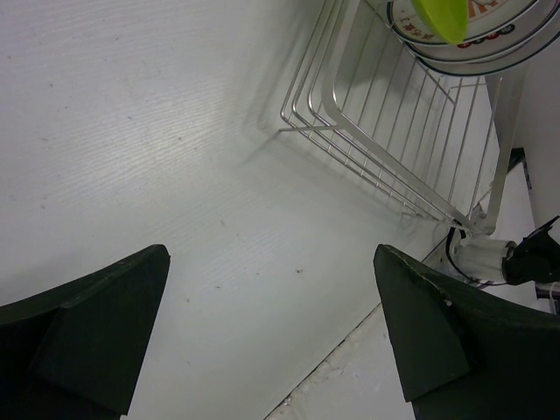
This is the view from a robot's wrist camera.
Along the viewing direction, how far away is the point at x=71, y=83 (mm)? 254 millimeters
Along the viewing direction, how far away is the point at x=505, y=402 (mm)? 66 millimeters
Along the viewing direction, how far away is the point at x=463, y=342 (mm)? 76 millimeters
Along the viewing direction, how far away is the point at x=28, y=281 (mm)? 241 millimeters
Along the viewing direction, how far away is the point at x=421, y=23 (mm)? 405 millimeters
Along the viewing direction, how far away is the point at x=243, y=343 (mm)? 344 millimeters
